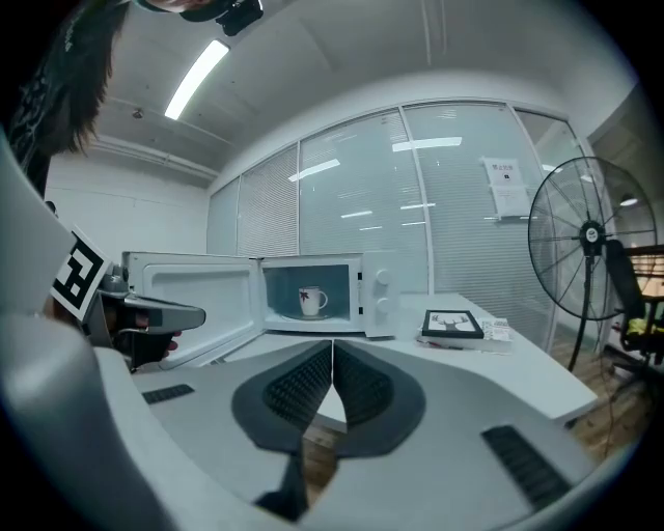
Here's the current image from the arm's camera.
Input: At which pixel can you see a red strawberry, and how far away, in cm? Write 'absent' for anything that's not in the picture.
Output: absent
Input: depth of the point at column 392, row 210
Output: 107 centimeters
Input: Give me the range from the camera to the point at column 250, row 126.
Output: 194 centimeters
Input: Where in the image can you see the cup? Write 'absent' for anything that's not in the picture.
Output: column 312, row 302
